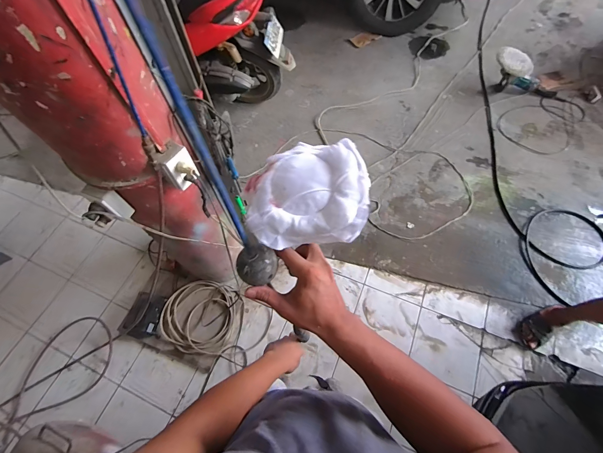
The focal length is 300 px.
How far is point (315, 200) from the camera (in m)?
0.345
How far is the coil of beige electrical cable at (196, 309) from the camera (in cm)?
153.7
